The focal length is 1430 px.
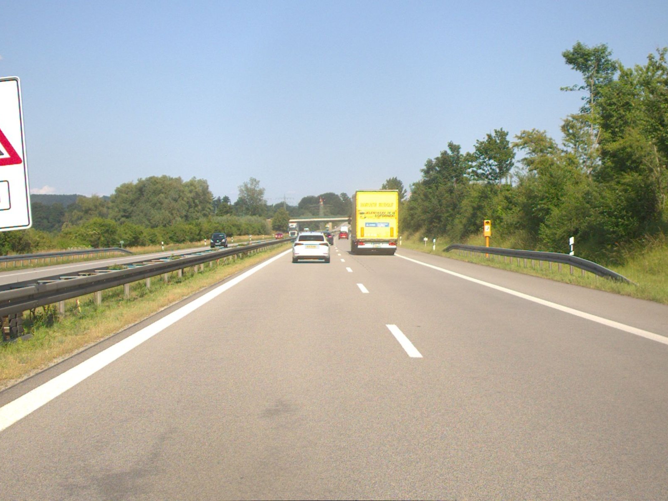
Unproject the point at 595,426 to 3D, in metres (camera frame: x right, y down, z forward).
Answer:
(2.02, 1.35, 11.07)

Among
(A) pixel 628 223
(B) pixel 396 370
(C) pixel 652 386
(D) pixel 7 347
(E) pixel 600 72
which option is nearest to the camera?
(C) pixel 652 386

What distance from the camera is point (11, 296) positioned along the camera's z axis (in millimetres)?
18161

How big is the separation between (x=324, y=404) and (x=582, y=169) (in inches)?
2465

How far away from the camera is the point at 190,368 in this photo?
50.2 ft

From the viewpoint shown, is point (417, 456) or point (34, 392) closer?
point (417, 456)

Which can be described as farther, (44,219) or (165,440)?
(44,219)

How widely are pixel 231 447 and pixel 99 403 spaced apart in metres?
2.64

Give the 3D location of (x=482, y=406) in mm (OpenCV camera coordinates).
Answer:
(1261, 1318, 12144)

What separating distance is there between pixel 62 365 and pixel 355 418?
17.6 ft

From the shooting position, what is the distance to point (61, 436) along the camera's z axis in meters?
10.3

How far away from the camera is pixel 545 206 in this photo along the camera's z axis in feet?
257

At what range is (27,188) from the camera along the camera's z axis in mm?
18706

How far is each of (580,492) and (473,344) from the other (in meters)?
10.5

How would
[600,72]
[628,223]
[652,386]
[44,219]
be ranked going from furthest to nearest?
[600,72]
[628,223]
[44,219]
[652,386]

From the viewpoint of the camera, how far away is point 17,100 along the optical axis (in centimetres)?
1881

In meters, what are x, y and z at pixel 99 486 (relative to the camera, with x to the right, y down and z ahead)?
(-1.40, 1.39, 8.51)

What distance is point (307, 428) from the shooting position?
10.8 metres

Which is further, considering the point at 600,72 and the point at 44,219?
the point at 600,72

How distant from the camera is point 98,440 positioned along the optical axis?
1021 cm

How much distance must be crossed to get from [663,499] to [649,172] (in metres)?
48.9

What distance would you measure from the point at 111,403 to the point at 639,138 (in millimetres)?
45071

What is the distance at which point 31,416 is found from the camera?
1143 centimetres
